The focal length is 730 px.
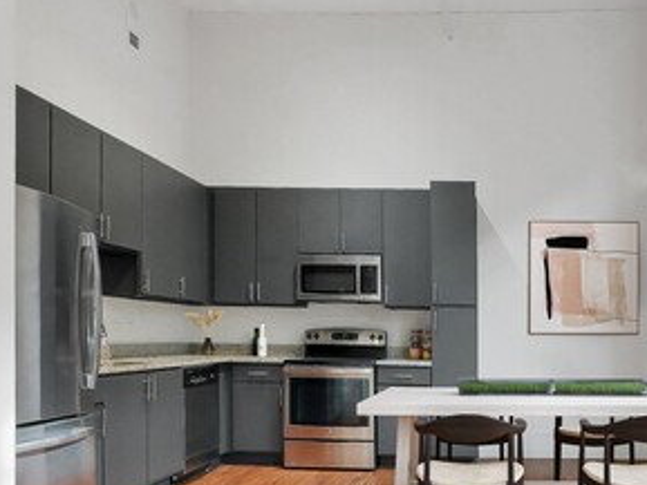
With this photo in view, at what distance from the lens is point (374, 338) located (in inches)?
238

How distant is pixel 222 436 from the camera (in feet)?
19.2

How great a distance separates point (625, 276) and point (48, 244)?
4427 mm

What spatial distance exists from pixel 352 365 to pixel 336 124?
2110 millimetres

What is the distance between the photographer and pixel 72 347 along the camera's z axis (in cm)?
347

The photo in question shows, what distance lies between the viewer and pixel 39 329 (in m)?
3.27

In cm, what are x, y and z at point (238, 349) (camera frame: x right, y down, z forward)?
(-71, 95, 642)

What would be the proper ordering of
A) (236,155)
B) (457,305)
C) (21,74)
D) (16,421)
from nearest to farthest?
(16,421), (21,74), (457,305), (236,155)

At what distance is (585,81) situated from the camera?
6.09 meters

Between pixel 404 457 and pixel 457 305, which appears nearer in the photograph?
pixel 404 457

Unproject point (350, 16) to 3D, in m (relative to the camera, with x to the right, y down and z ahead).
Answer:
(0.28, -1.88, 6.52)

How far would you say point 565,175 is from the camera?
6036mm

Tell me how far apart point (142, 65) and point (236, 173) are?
44.6 inches

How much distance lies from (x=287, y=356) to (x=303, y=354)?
0.14 m

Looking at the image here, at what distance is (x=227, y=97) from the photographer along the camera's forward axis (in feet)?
21.8

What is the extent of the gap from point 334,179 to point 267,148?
638 millimetres

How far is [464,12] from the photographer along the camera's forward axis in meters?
6.32

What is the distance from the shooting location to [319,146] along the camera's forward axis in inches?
254

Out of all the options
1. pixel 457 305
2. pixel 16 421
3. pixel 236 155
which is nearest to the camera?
pixel 16 421

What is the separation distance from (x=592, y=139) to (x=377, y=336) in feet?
8.09

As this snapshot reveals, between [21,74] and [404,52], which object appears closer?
[21,74]

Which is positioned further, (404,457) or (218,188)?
(218,188)

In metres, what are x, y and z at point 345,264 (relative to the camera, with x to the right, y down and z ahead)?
(0.20, 0.20, 6.00)
